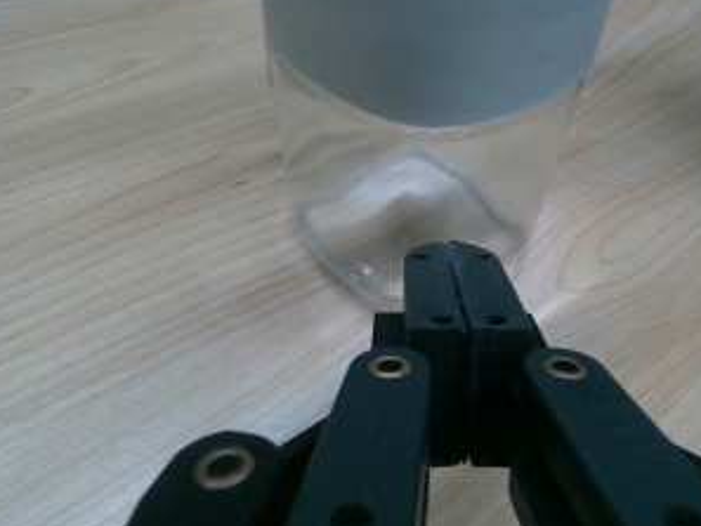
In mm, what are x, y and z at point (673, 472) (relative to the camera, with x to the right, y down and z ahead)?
(34, 22, 51)

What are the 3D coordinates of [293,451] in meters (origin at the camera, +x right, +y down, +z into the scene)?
(-0.007, 0.024, 0.066)

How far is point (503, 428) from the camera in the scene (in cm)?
8.3

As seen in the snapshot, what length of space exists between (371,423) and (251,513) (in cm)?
1.7

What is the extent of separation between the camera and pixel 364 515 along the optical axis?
0.050 m

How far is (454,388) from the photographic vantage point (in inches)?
3.29

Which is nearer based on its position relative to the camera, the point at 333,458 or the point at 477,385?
the point at 333,458

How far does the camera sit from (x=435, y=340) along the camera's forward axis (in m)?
0.082

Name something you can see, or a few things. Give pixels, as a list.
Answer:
- jar [421,126]

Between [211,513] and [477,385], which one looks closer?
[211,513]

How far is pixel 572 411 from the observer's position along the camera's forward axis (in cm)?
6.1

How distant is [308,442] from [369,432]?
1.2 cm

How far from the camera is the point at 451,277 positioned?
10.7 centimetres

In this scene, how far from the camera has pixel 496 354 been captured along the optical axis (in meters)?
0.081

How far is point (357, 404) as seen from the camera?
0.066 m

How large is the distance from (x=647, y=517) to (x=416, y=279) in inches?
2.45
